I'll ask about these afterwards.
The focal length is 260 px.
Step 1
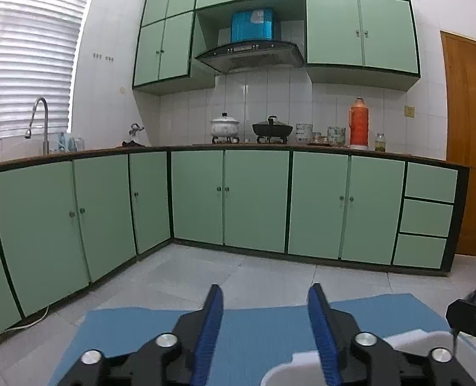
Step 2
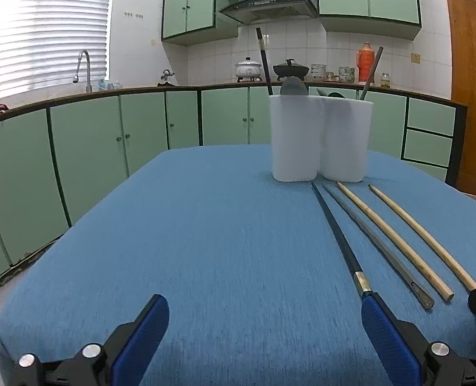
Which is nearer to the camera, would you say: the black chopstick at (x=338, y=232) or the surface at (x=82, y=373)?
The surface at (x=82, y=373)
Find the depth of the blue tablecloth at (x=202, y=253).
0.20 metres
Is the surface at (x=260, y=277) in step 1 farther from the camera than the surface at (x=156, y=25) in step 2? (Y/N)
N
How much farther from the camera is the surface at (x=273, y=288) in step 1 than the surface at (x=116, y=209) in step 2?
1.07 metres
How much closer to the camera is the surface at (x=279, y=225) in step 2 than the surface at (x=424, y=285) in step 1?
0.99 metres
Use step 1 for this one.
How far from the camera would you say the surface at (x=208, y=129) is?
2.38 metres
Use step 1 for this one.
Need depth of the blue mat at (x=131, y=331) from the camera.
0.30 metres
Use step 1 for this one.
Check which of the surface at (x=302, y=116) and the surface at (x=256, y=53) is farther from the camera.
The surface at (x=302, y=116)
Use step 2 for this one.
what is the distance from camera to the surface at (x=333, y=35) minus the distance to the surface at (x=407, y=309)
1.82 metres
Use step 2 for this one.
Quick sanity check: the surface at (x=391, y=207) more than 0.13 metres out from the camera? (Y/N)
Y
